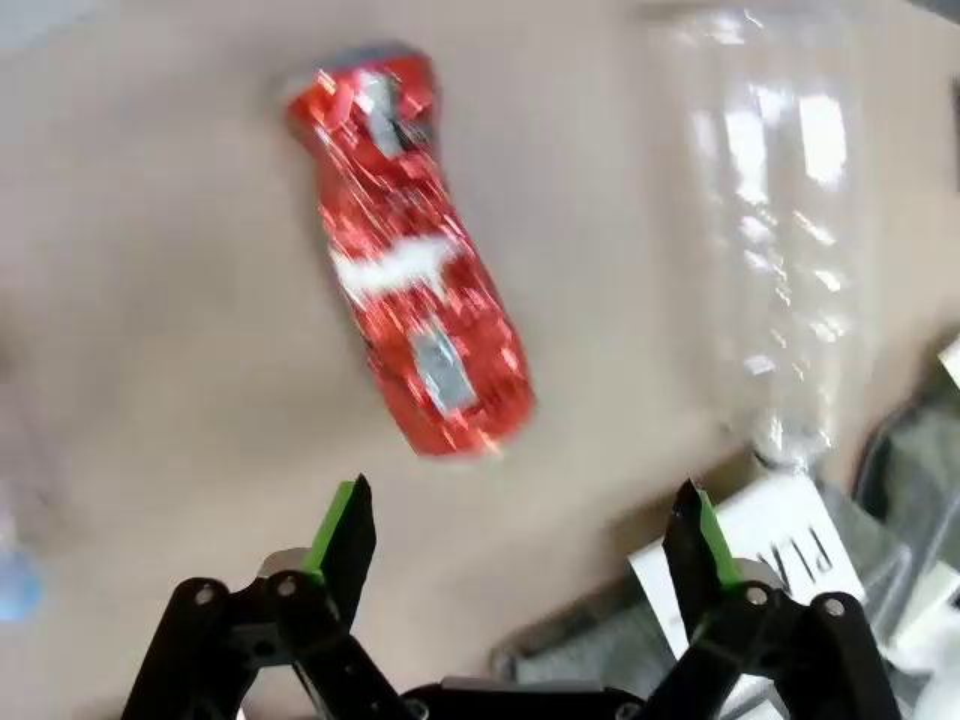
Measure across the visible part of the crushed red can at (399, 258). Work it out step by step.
Actual size: about 4.3 cm
Opposite edges: (339, 278), (469, 236)
Size in the image = sqrt((469 - 339)^2 + (278 - 236)^2) = 137 px
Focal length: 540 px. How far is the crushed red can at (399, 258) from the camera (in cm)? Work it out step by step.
Distance from the camera = focal length * actual size / size in the image = 540 * 4.3 / 137 = 16.9 cm
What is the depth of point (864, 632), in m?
0.074
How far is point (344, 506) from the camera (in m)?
0.122
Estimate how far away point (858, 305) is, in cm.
31.6
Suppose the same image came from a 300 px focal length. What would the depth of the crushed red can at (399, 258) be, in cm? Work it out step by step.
Distance from the camera = focal length * actual size / size in the image = 300 * 4.3 / 137 = 9.4 cm
